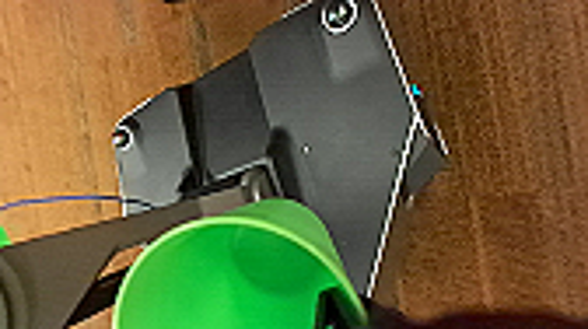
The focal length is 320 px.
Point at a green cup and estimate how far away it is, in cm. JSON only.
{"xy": [236, 271], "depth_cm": 18.7}
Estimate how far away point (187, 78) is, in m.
0.990
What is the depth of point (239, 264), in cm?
18.9
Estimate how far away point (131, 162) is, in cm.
71.2
